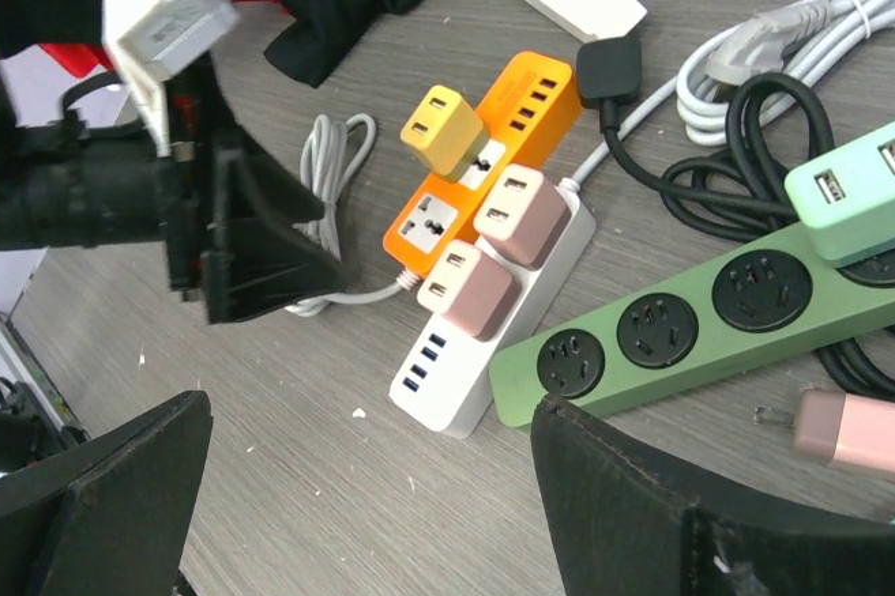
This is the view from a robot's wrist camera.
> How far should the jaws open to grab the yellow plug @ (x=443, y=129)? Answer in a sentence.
I'd say 4.6 cm.
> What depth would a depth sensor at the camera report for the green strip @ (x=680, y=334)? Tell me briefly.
Approximately 26.3 cm.
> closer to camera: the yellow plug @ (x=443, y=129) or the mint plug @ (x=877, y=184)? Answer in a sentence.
The mint plug is in front.
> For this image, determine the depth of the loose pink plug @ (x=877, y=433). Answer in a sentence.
It's 22.0 cm away.
